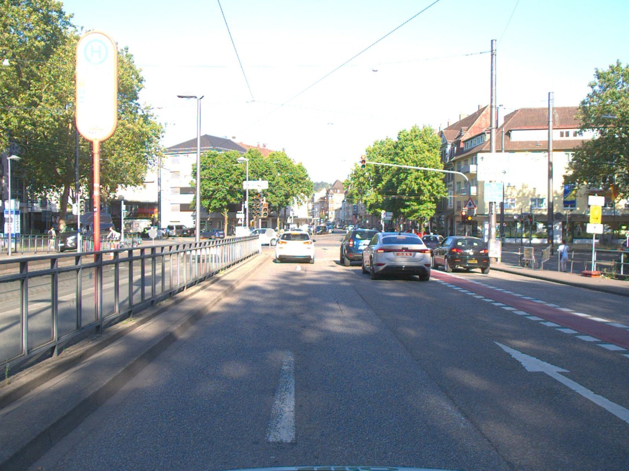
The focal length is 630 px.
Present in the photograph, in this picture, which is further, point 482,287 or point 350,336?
point 482,287

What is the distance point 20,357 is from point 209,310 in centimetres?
638

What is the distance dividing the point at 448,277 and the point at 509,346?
12961 millimetres

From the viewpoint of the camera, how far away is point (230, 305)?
1275cm

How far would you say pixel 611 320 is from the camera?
11610mm

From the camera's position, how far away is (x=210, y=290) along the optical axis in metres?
14.5

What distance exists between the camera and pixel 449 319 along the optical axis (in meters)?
11.4

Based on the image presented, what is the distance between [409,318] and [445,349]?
2773 millimetres

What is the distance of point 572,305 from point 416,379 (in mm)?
8183

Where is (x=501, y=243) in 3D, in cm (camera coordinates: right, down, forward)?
(1998, 77, 6765)

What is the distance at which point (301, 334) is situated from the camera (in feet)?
30.7

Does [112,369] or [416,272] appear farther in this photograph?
[416,272]

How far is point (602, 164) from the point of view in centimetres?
6191

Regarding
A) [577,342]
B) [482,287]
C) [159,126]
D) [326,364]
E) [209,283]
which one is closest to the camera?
[326,364]

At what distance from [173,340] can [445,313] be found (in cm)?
572

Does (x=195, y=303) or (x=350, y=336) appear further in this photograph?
(x=195, y=303)

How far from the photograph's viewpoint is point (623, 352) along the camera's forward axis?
8.57 meters

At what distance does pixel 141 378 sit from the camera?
6585 millimetres

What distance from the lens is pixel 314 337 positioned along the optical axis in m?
9.09

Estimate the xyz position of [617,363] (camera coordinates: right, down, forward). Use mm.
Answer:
(3699, 1496, 7770)

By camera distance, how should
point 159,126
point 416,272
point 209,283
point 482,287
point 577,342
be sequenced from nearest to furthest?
point 577,342 < point 209,283 < point 482,287 < point 416,272 < point 159,126

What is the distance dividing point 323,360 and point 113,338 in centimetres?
254

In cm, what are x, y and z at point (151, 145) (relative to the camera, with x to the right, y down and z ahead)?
(-1733, -918, 6742)
